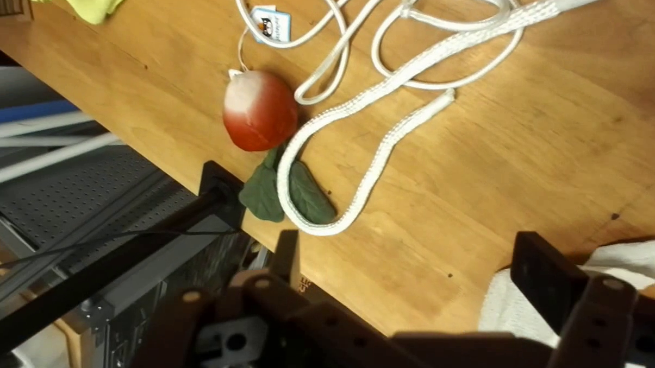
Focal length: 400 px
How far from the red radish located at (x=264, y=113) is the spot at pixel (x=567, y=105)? Measured point to point, the spot at pixel (x=567, y=105) and the red radish located at (x=264, y=113) are 25.5 centimeters apart.
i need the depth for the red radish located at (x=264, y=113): Along the camera's viewing axis, the red radish located at (x=264, y=113) is 37.9 centimeters out.
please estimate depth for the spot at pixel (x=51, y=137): As far as I can tell, the spot at pixel (x=51, y=137) is 118.5 centimeters from the camera.
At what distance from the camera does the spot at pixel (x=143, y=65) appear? The camera sees the spot at pixel (x=143, y=65) at a depth of 52.6 centimeters.
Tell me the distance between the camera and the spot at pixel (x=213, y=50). The depth at the spot at pixel (x=213, y=50) is 45.7 centimeters.
